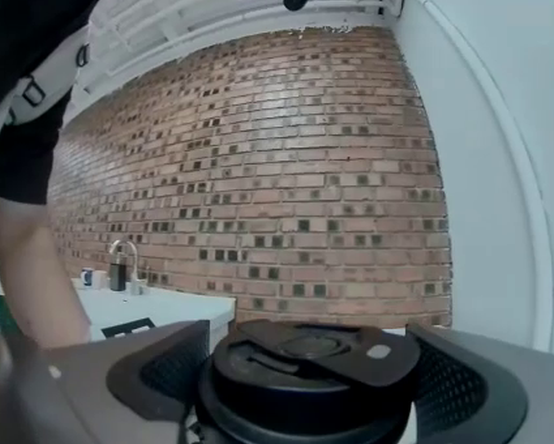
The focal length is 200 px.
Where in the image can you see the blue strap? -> not in view
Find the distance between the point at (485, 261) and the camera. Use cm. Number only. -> 37.9
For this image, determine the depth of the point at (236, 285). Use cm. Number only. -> 75.4
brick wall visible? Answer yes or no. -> yes
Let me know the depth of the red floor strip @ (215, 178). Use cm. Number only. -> red floor strip not found
